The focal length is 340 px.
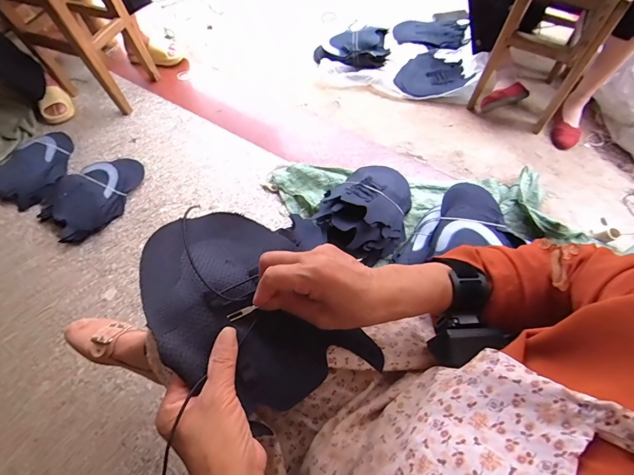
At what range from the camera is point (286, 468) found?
34.2 centimetres

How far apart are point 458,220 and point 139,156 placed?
102.8cm

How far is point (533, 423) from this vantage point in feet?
0.68

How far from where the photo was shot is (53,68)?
4.008ft

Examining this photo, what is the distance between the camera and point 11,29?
1097 millimetres

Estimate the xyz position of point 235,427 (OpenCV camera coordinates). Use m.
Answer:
(-0.061, 0.142, 0.253)

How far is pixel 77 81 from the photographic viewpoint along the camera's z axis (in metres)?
1.32

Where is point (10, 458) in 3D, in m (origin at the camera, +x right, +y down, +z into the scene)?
(-0.677, 0.488, 0.745)

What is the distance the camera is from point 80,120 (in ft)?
4.07

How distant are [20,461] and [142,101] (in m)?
1.14

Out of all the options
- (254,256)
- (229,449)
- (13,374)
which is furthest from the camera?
(13,374)

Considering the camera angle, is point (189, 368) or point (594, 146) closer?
point (189, 368)

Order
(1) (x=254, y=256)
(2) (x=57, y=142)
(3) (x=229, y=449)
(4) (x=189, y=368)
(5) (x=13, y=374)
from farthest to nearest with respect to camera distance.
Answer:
(2) (x=57, y=142), (5) (x=13, y=374), (1) (x=254, y=256), (4) (x=189, y=368), (3) (x=229, y=449)

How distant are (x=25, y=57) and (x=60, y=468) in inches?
49.92

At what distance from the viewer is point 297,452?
1.142 ft

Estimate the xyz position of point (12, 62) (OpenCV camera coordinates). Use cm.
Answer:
(-100.3, -57.8, 111.2)

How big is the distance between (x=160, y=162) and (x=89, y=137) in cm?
31.4

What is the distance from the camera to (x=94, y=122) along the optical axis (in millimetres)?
1235

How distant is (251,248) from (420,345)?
203mm

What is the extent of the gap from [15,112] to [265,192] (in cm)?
103.1

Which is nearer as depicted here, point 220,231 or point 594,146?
point 220,231

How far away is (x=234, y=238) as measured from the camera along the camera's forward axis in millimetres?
367

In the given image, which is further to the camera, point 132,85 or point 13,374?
point 132,85
